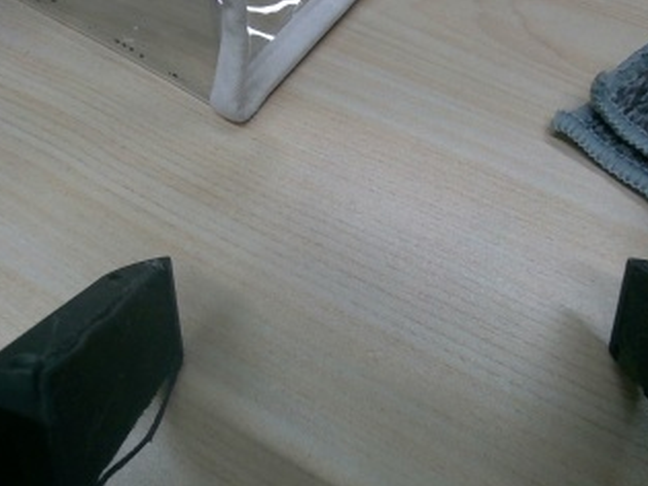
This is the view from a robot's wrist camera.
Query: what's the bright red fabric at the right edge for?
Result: it's grey-blue, not red
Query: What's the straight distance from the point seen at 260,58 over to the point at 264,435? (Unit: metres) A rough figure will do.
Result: Around 0.10 meters.
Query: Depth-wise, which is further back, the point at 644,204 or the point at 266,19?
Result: The point at 266,19.
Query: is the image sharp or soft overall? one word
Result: Soft
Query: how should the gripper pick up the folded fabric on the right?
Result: Pinch it by a folded edge and lift slowly so the layers stay together.
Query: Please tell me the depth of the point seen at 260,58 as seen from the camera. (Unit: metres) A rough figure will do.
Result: Around 0.13 meters.
